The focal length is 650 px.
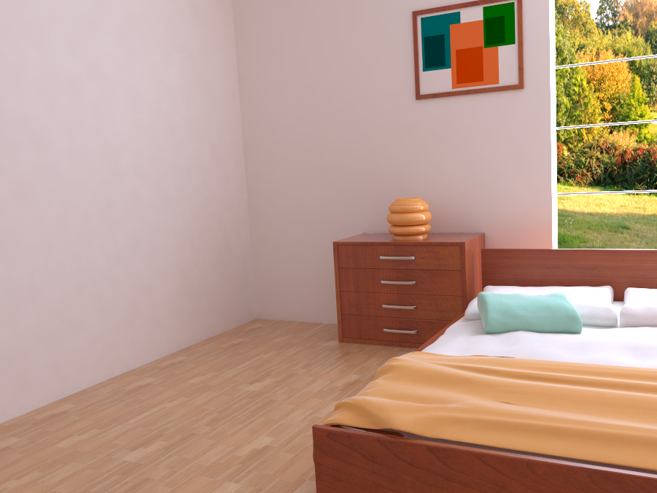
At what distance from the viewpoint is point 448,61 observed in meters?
3.81

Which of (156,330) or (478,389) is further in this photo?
(156,330)

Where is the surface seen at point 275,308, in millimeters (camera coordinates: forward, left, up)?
(4631, 375, -446)

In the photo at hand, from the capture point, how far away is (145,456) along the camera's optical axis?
8.18 ft

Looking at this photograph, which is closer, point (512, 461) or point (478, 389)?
point (512, 461)

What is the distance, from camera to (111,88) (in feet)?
11.5

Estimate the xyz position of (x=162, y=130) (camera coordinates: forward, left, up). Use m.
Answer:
(3.86, 0.98, 0.69)

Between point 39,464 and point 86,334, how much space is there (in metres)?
0.98

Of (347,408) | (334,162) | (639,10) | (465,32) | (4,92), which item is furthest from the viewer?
(639,10)

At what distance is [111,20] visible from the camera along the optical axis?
3516mm

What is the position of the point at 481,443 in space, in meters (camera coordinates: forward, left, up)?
(1.72, -0.41, -0.53)

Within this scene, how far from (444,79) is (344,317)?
1541mm

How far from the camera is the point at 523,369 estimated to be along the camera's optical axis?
2.20 metres

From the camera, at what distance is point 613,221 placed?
5407 mm

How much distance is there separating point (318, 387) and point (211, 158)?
183 cm

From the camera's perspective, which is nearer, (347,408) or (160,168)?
(347,408)

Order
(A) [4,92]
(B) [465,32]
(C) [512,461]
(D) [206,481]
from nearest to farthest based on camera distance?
(C) [512,461]
(D) [206,481]
(A) [4,92]
(B) [465,32]

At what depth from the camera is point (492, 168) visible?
149 inches

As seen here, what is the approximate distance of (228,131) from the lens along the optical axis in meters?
4.43

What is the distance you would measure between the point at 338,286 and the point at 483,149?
3.88 ft

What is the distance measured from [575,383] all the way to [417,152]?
2204 mm

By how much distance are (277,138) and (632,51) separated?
3023mm

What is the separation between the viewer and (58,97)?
3222 mm
